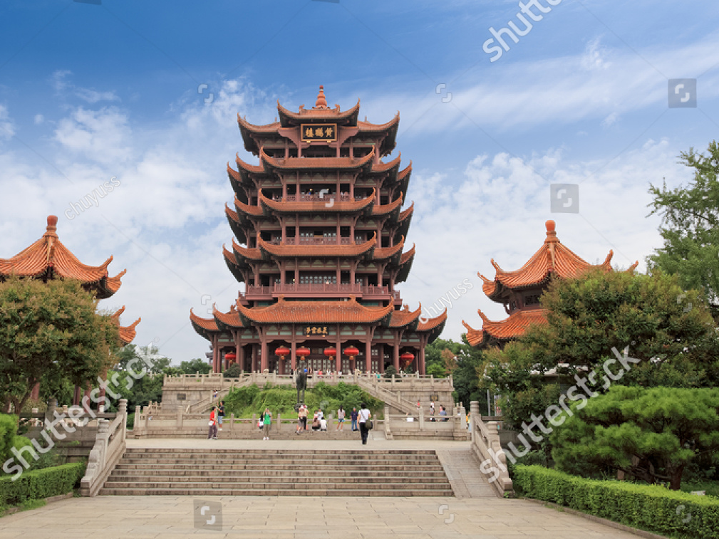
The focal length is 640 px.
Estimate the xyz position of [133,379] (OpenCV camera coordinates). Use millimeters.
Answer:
(-16053, 7821, 45129)

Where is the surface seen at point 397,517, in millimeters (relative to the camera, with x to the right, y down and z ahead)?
(794, 5269, 14054)

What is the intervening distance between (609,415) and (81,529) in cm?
1066

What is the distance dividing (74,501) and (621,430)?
12984 millimetres

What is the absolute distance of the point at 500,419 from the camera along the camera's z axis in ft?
67.7

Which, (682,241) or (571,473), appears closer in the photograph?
(571,473)

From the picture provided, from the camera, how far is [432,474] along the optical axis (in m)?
19.3

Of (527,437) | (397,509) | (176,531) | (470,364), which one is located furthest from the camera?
(470,364)

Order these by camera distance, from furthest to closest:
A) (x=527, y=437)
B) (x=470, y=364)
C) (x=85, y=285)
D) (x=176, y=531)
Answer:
(x=470, y=364), (x=85, y=285), (x=527, y=437), (x=176, y=531)

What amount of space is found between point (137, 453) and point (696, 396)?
15607mm

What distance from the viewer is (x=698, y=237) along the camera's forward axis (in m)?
31.9

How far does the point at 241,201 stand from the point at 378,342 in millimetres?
16451

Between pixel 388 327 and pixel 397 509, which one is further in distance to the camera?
pixel 388 327

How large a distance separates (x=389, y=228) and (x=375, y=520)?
38.6 m

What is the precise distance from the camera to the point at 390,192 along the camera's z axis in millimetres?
52872

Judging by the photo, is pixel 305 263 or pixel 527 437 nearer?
pixel 527 437

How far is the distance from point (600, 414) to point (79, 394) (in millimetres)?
23247

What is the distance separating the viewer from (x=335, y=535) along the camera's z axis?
11.5 metres

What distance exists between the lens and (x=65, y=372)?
58.8ft

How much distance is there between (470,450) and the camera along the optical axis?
2113 centimetres

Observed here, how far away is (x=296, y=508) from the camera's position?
15192mm

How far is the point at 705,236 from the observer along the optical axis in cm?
3139

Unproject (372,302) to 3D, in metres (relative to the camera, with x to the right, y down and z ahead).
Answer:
(0.89, 2.41, 47.40)
